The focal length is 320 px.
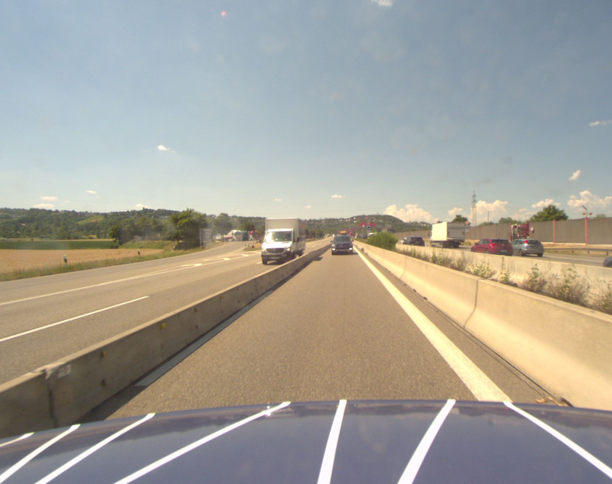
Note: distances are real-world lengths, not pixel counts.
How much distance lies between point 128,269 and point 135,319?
650 inches

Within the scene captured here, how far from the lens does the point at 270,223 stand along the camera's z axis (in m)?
22.4

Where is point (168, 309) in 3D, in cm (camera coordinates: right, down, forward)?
(-340, 172, 863)

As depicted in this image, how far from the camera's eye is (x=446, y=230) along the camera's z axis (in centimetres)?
4220

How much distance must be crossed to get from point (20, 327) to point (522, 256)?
2421 centimetres

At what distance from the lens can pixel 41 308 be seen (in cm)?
992

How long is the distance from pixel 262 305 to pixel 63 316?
475cm

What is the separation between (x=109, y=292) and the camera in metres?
12.4

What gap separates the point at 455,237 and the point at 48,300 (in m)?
41.1

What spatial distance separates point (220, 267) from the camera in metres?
20.6

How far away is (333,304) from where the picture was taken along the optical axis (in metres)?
8.01

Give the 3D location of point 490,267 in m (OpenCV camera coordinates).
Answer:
(6.45, 0.87, 10.36)

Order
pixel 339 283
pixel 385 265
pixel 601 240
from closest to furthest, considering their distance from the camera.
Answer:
pixel 339 283 → pixel 385 265 → pixel 601 240

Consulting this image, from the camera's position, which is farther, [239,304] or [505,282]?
[505,282]

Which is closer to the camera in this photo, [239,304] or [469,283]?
[239,304]

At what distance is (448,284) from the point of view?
235 inches

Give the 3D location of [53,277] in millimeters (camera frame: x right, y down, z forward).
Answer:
(-13453, 1904, 19255)

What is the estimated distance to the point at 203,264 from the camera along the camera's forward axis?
24.3 m

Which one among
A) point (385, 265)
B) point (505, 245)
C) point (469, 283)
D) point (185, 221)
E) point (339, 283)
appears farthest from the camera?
point (185, 221)

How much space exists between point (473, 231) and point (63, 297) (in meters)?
74.5

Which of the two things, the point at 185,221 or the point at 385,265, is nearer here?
the point at 385,265

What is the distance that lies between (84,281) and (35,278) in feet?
14.5

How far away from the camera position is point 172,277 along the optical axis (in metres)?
16.4
